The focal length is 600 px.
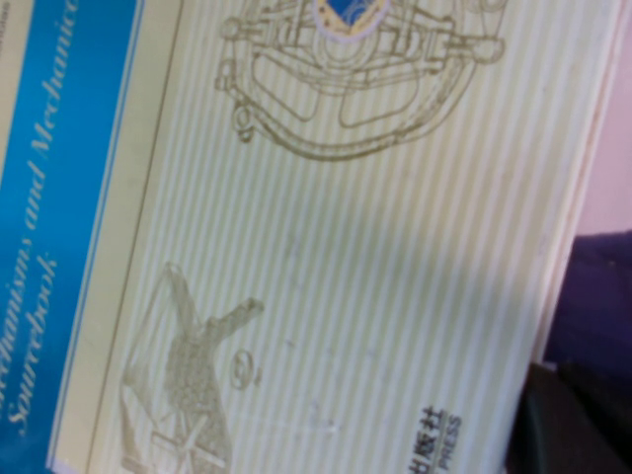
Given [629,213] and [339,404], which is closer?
[339,404]

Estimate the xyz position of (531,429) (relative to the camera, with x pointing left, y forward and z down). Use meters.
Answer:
(-0.037, 0.104, 0.031)

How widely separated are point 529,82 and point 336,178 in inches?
2.17

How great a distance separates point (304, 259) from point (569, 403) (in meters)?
0.086

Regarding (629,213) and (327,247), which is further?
(629,213)

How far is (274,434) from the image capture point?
0.566 feet

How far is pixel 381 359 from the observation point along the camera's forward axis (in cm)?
16.0

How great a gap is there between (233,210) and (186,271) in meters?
0.027

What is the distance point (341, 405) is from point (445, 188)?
0.212 feet

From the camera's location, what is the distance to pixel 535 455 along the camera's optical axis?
0.324 ft

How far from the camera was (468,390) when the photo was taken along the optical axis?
149 mm

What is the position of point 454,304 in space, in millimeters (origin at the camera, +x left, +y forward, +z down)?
(-36, 153, 14)

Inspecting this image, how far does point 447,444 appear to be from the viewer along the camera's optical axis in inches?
5.92

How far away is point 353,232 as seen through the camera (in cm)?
16.4

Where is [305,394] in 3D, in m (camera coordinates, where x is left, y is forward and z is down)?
(0.002, 0.165, 0.040)

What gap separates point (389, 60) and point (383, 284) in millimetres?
60

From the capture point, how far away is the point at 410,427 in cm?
15.7

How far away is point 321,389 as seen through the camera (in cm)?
16.3

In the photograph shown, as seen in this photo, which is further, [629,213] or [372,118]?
[629,213]

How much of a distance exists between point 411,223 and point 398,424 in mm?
53

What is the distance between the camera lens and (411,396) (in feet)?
0.514
